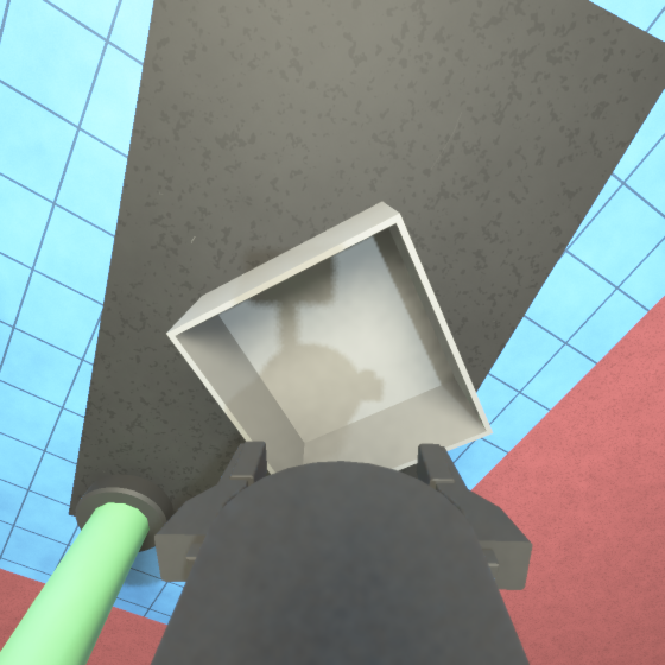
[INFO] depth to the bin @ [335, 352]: 33 centimeters
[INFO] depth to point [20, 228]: 29 centimeters
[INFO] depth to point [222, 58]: 25 centimeters
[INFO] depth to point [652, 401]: 115 centimeters
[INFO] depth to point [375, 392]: 35 centimeters
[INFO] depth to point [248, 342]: 33 centimeters
